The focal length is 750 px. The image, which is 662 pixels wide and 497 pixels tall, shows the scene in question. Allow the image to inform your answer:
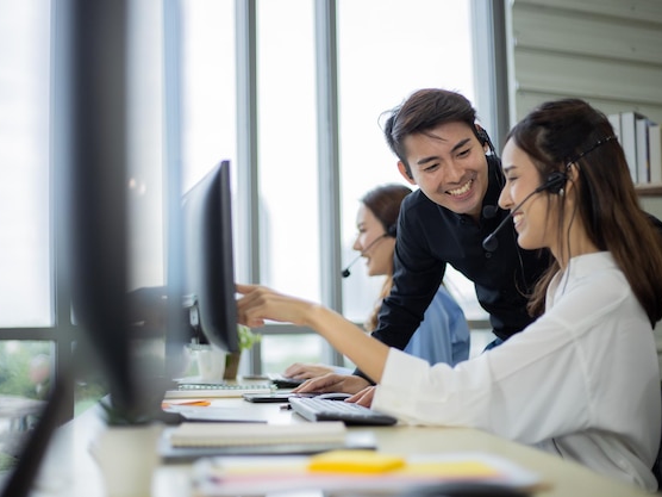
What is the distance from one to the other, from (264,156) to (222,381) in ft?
5.14

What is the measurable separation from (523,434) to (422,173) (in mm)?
990

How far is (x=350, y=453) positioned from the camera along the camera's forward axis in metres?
0.78

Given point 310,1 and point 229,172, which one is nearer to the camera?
point 229,172

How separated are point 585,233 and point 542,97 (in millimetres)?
2752

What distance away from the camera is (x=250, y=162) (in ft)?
11.4

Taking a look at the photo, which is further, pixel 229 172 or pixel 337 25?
pixel 337 25

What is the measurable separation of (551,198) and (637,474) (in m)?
0.49

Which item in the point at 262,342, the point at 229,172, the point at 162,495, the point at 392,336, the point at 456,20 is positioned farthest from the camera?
the point at 456,20

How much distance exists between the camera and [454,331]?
8.79ft

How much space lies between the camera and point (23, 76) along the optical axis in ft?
10.1

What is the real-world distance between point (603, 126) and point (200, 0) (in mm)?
2578

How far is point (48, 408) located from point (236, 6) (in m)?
3.23

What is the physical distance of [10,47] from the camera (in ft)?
10.2

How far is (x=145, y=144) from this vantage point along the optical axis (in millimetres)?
503

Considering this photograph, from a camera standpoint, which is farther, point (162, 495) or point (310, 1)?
point (310, 1)

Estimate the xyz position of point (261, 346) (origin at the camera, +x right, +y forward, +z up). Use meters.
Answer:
(-0.32, 3.44, -0.45)

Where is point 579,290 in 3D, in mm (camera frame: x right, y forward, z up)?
(390, 1191, -65)

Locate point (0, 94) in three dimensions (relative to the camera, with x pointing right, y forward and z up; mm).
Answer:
(-1356, 3069, 631)

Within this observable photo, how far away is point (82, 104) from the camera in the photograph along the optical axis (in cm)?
49

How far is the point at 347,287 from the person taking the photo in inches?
144

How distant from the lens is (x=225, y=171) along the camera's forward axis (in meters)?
1.13

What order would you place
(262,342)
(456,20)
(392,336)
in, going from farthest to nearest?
(456,20)
(262,342)
(392,336)
